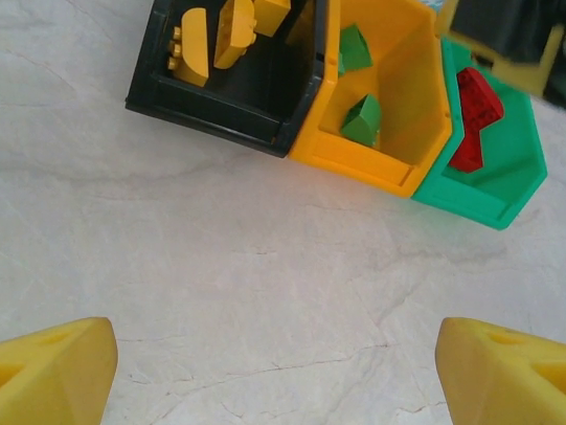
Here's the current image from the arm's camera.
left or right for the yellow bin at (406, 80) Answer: right
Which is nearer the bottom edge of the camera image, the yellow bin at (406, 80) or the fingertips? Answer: the fingertips
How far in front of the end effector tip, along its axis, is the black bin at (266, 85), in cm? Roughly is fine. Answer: 29 cm
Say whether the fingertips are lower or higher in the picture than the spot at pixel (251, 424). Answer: higher
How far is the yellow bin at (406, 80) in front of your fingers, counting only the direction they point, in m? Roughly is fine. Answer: 0.33 m
